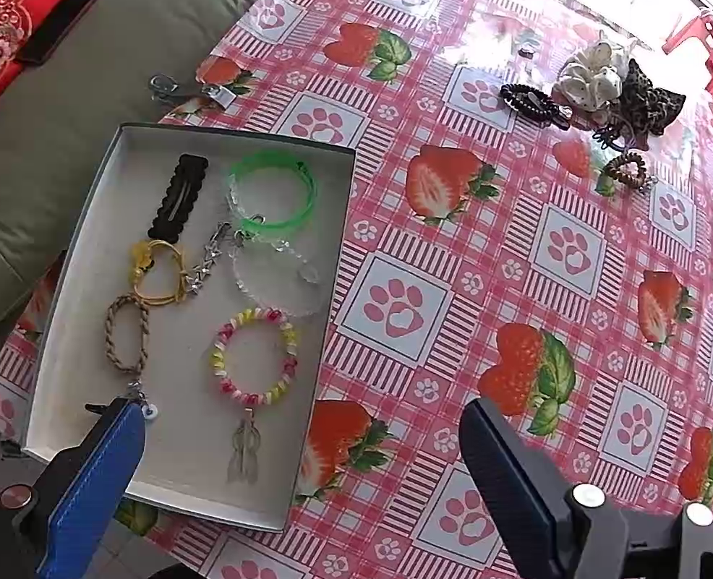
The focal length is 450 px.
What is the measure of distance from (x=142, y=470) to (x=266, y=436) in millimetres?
102

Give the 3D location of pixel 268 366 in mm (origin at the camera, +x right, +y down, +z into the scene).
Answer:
(-64, 57, 321)

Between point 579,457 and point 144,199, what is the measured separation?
0.434 metres

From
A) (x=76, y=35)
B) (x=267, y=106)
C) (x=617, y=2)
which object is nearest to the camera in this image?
(x=267, y=106)

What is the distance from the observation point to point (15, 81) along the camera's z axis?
491 mm

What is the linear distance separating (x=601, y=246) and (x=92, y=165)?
591 millimetres

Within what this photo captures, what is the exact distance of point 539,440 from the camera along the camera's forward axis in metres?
0.329

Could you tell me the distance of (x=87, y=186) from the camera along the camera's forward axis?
1.576ft

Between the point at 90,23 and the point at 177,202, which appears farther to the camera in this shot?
the point at 90,23

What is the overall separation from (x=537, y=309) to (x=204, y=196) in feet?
0.977

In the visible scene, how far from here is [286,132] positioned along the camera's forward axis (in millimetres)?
386

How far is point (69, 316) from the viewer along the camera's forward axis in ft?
1.006

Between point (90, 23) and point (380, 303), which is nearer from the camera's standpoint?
point (380, 303)

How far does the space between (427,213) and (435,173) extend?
42mm

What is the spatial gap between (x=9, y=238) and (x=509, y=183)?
0.584 meters

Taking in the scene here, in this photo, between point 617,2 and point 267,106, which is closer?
point 267,106

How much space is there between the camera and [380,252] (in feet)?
1.184

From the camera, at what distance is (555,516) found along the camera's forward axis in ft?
0.251

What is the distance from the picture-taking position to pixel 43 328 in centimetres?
30.5

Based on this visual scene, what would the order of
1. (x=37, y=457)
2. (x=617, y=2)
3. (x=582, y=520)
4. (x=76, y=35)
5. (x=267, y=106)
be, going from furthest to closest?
(x=617, y=2), (x=76, y=35), (x=267, y=106), (x=37, y=457), (x=582, y=520)

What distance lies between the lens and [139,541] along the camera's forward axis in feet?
2.458

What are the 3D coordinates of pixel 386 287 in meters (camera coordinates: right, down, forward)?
(0.024, -0.002, 0.353)

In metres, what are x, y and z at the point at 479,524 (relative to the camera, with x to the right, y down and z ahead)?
(0.102, 0.183, 0.308)
